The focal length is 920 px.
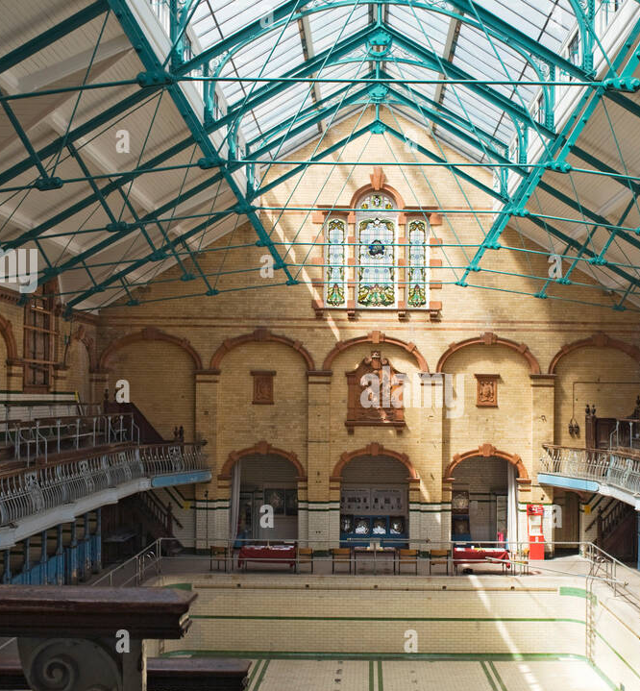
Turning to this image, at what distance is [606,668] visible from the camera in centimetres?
1721

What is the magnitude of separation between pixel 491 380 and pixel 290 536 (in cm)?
804

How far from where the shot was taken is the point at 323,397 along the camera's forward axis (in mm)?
26524

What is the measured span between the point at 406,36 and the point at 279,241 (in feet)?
24.6

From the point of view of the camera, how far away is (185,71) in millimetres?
13766

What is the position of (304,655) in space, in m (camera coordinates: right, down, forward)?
(-0.34, 6.66, 19.41)

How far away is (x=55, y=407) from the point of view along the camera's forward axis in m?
24.2

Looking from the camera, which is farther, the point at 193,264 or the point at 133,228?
the point at 193,264

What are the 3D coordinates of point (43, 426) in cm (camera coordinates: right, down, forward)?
(-608, 184, 2115)

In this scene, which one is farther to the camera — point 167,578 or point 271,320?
point 271,320

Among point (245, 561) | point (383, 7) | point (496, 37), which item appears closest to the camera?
point (496, 37)

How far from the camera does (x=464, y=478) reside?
92.9ft

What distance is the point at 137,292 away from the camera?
27.2 m

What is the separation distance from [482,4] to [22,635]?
687 inches

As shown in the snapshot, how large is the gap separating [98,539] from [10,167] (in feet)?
31.7

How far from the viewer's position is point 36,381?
2326cm

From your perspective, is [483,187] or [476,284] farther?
[476,284]

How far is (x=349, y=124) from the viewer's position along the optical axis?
87.5ft

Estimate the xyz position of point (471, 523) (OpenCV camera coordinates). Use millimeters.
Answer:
(4708, 5528, 28040)

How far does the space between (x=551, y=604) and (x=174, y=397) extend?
12449 mm

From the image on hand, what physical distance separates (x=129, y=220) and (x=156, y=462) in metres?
5.94

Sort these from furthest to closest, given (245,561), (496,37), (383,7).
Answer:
(245,561), (383,7), (496,37)

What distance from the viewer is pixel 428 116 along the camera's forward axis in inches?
946
